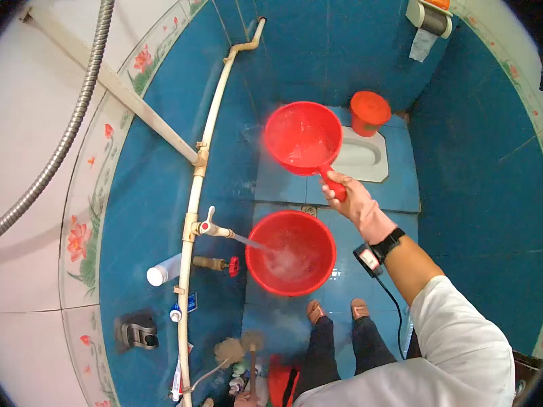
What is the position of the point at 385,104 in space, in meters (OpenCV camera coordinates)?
(0.664, -0.583, 0.980)

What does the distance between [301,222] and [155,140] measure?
651 mm

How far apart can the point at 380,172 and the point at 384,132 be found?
0.29m

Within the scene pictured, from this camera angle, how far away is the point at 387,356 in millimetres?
600

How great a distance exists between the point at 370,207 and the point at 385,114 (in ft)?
2.93

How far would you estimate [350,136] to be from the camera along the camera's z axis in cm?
124.7

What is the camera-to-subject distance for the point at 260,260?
0.99 m

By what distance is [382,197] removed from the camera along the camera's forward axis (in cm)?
112.2

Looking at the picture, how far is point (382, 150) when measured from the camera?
1.16 metres

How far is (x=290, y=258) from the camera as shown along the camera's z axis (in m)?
0.97

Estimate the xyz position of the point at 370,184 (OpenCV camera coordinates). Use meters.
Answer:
(0.606, -0.119, 1.172)

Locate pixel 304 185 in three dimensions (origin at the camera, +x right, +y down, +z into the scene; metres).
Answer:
(0.194, -0.107, 1.207)

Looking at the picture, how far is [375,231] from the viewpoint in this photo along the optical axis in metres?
0.36

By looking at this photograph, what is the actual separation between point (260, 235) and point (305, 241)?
0.24 metres

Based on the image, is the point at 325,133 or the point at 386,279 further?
the point at 325,133

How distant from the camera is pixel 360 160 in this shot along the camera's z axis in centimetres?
121.1

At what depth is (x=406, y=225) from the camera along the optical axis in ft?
3.44

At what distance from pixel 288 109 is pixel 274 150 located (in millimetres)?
126

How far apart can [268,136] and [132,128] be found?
1.194 feet
